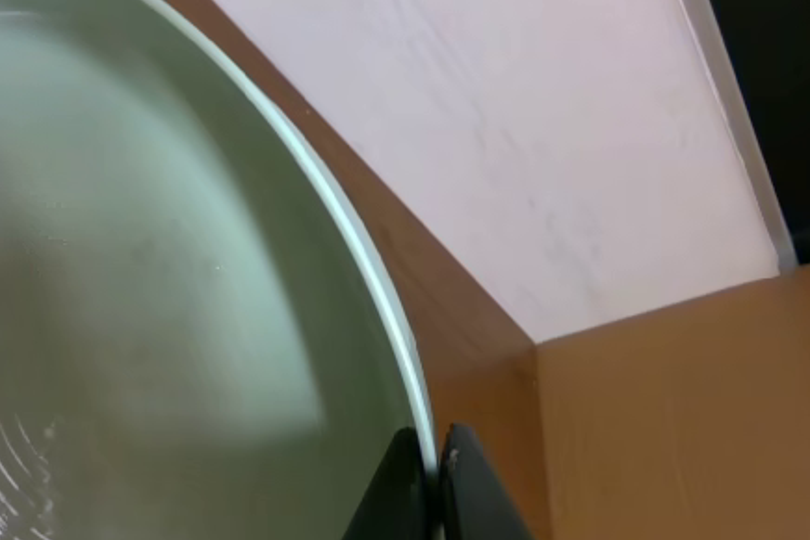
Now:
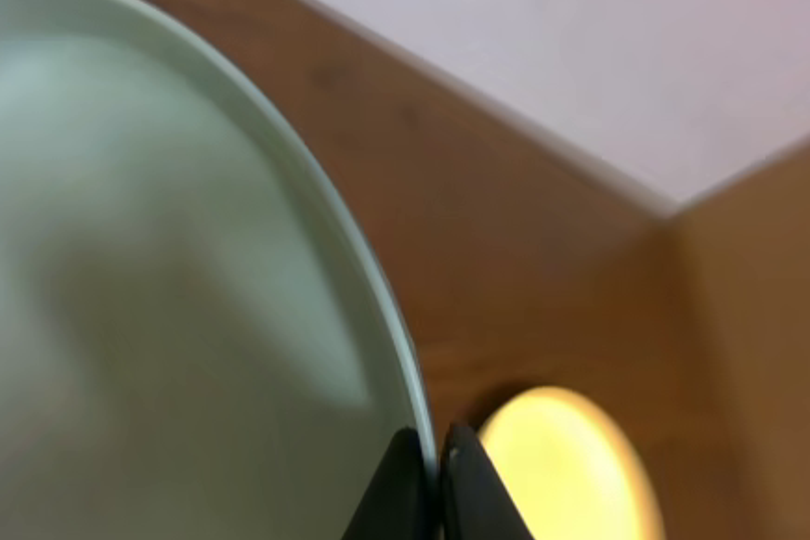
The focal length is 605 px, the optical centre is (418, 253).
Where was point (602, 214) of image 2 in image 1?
[473, 336]
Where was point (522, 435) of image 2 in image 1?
hidden
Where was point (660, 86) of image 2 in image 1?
[546, 242]
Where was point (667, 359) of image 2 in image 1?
[499, 479]
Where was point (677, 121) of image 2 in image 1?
[551, 274]
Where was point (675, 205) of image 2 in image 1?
[531, 343]
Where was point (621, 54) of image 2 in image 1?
[522, 207]
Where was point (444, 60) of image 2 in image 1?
[378, 166]
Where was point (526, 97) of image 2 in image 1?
[437, 218]
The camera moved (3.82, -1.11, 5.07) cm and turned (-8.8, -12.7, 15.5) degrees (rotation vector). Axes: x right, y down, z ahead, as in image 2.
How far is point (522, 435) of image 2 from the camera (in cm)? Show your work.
Same point in image 1: hidden, so can't triangulate
Depth by eye ≈ 46.5 cm
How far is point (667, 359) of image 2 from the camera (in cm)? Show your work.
Same point in image 1: (499, 479)
Lens distortion: small
With the camera's turn undone = (499, 479) rotated by (8.8, 12.7, -15.5) degrees = (682, 342)
Parallax in y = 342 - 359 = -17 px
Pixels from centre = 342 - 253 = 89 px
Depth = (focal length × move down - pixels from centre × move ahead) / parallax = (605 × (-1.11) - 89 × 5.07) / (-17) = (-671.55 - 451.23) / (-17) = -1122.78 / (-17) = 66.0 cm
